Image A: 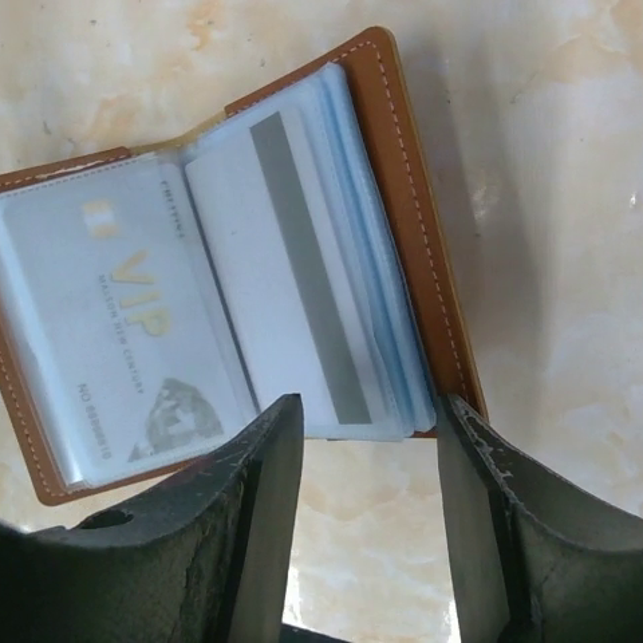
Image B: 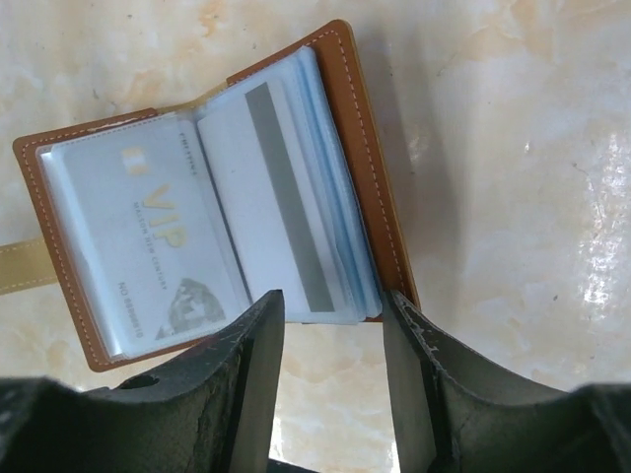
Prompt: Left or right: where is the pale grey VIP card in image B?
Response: Left.

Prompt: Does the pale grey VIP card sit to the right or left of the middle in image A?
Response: Left.

